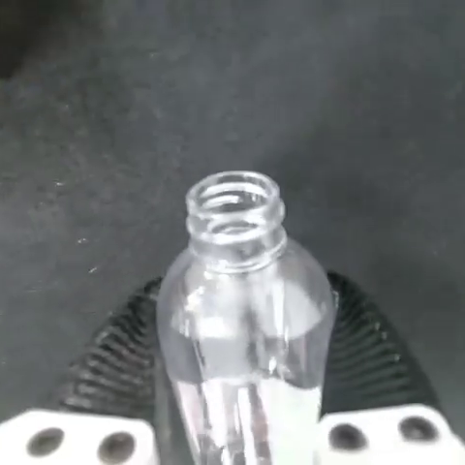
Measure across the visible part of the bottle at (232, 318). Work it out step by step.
Real size ≈ 4.5 cm
Edges: (158, 318), (333, 318)
Size in the image = 333 − 158 = 175 px
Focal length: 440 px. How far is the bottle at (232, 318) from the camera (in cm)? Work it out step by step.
Distance = focal length × real size / size in the image = 440 × 4.5 / 175 = 11.3 cm
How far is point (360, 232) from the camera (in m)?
0.147
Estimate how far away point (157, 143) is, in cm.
13.6
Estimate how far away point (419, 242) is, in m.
0.148
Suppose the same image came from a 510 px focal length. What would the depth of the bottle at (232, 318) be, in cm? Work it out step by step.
Distance = focal length × real size / size in the image = 510 × 4.5 / 175 = 13.1 cm
